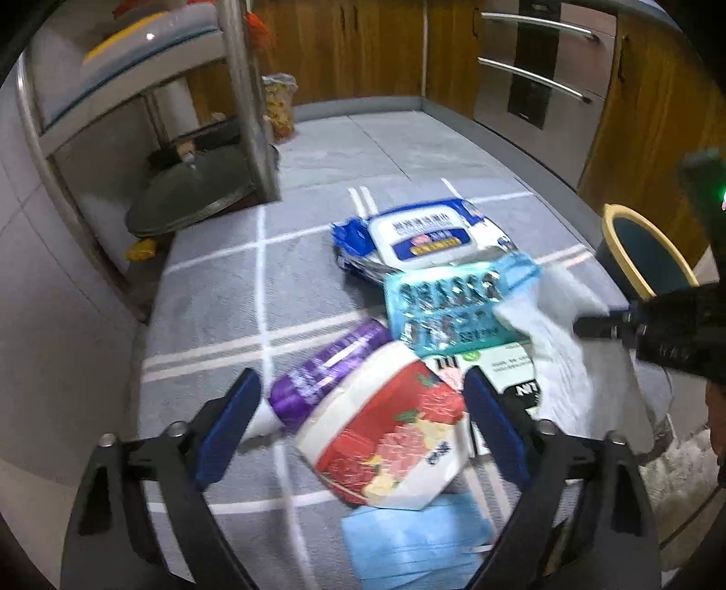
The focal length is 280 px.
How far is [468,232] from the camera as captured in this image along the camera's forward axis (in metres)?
0.25

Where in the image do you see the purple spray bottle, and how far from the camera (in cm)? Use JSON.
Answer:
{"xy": [327, 372], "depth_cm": 16.2}

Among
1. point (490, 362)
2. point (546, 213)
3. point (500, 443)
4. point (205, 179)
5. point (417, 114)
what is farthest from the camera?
point (417, 114)

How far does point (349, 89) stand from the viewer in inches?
44.87

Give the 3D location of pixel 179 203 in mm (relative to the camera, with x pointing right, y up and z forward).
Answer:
(-292, 151, 362)

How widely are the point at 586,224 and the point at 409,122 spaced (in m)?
0.97

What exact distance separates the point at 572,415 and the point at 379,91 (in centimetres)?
157.1

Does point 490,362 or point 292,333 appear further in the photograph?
point 292,333

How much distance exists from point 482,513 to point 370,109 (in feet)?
5.30

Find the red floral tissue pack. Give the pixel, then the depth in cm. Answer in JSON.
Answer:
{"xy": [390, 436], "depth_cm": 13.0}

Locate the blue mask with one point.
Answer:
(409, 545)

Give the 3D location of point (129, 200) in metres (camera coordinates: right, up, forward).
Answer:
(-0.579, 0.242, 0.487)

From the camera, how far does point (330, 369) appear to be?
163 millimetres

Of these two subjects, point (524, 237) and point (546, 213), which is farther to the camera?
point (546, 213)

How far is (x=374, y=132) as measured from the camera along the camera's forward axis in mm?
1073

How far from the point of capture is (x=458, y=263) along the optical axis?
232 millimetres

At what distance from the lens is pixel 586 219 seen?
60.2 cm

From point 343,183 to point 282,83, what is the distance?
56.8cm

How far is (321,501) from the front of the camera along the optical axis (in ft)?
0.45

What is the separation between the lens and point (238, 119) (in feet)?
0.91
